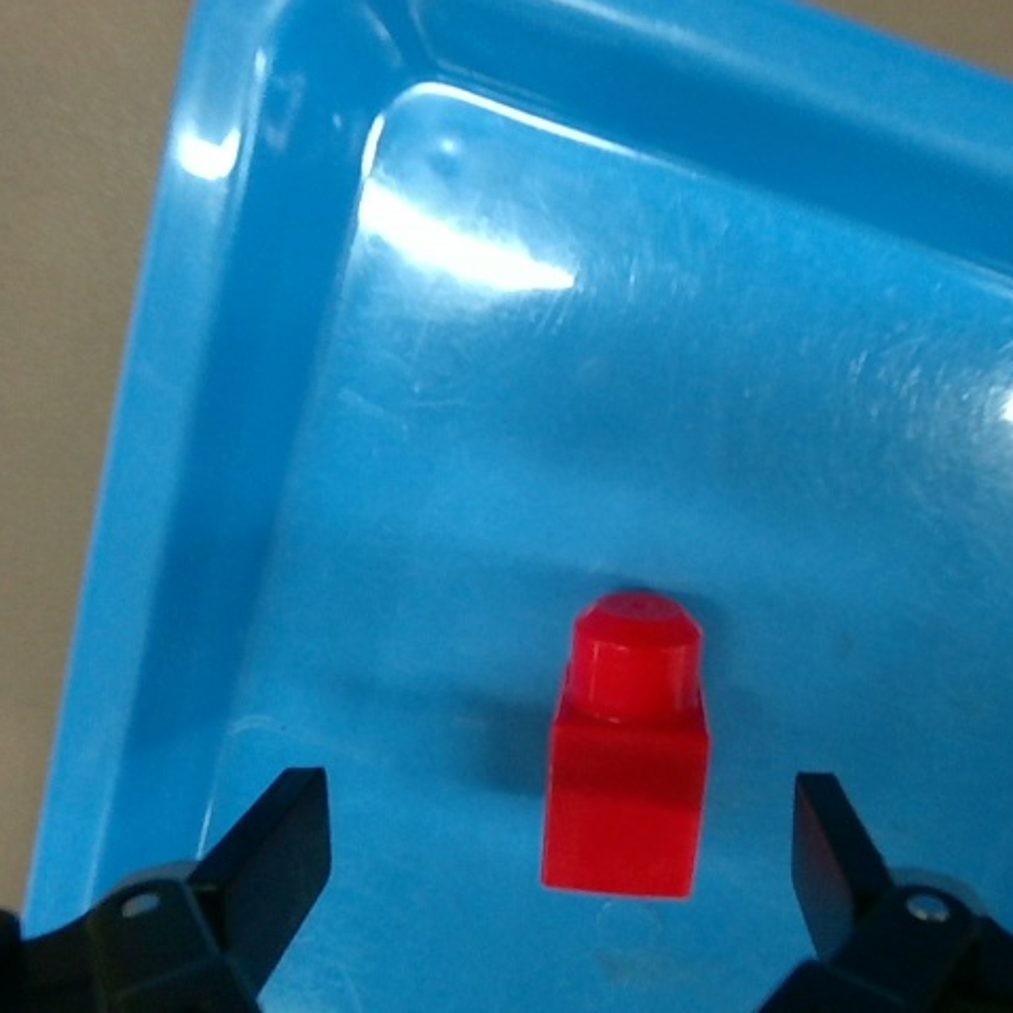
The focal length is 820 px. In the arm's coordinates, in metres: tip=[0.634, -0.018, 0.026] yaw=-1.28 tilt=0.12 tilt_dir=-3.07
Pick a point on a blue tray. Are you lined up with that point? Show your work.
Blue tray: pixel (775, 379)
Spot straight below the gripper: (560, 824)
Offset right in the image ~ 0.046 m
Offset up in the image ~ 0.087 m
Image right, in the arm's axes = (cos(yaw), sin(yaw)) = (cos(-1.28), sin(-1.28)) = (0.287, -0.958)
Image up, in the arm's axes = (-sin(yaw), cos(yaw)) = (0.958, 0.287)
Move = offset right * image right + offset up * image up = 0.046 * (0.287, -0.958) + 0.087 * (0.958, 0.287) = (0.097, -0.019) m
New position = tip + move = (0.634, -0.018) + (0.097, -0.019) = (0.731, -0.037) m
Length of the move = sqrt(0.097**2 + (-0.019)**2) = 0.099 m
Lined up (within 0.02 m)? 0.099 >= 0.02, so no
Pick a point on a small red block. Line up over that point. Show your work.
Small red block: pixel (627, 760)
Spot straight below the gripper: (560, 824)
Offset right in the image ~ 0.014 m
Offset up in the image ~ 0.016 m
Image right, in the arm's axes = (cos(yaw), sin(yaw)) = (cos(-1.28), sin(-1.28)) = (0.287, -0.958)
Image up, in the arm's axes = (-sin(yaw), cos(yaw)) = (0.958, 0.287)
Move = offset right * image right + offset up * image up = 0.014 * (0.287, -0.958) + 0.016 * (0.958, 0.287) = (0.019, -0.009) m
New position = tip + move = (0.634, -0.018) + (0.019, -0.009) = (0.653, -0.027) m
Length of the move = sqrt(0.019**2 + (-0.009)**2) = 0.021 m
Lined up before the move (within 0.02 m)? 0.021 >= 0.02, so no
